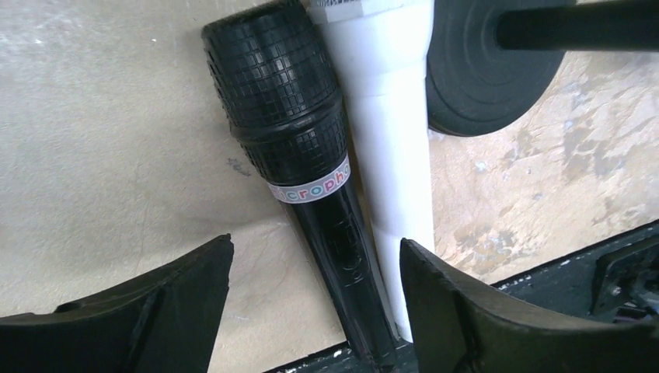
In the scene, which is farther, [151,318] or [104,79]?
[104,79]

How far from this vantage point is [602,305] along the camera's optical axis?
32.4 cm

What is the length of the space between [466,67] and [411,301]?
0.115 meters

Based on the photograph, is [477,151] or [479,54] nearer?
[479,54]

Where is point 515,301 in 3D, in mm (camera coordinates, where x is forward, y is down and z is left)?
(81, 27, -44)

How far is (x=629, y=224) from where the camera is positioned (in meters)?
0.311

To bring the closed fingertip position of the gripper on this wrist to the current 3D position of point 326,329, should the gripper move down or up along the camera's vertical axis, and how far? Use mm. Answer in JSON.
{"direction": "down", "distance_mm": 66}

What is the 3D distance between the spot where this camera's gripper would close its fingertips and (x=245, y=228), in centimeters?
4.2

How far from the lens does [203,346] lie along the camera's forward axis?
0.113m

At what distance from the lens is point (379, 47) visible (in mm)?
114

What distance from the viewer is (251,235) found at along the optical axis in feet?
0.560

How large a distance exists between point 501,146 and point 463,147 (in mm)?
32

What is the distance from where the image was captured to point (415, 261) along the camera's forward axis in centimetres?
12.2

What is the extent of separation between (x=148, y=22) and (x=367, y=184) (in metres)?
0.109

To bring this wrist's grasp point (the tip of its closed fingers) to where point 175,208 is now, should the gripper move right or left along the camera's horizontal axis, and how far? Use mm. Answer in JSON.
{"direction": "left", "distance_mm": 65}

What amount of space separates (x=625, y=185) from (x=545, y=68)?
0.180 meters

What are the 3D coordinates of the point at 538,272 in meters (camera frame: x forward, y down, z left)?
(0.281, 0.070, -0.174)

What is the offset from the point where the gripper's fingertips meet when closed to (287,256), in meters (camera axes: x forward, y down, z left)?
(0.036, 0.013, 0.018)

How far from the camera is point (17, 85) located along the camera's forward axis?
0.380 feet

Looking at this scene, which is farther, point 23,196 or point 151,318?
point 23,196

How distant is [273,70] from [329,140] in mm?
30

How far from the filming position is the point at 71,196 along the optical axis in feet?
0.441

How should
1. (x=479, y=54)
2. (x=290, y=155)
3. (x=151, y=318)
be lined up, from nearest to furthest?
(x=151, y=318) < (x=290, y=155) < (x=479, y=54)

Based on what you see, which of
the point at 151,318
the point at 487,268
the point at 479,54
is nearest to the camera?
the point at 151,318

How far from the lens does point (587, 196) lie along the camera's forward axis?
0.269 metres

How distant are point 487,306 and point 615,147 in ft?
0.872

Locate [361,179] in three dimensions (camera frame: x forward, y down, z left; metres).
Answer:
(0.160, -0.005, -0.013)
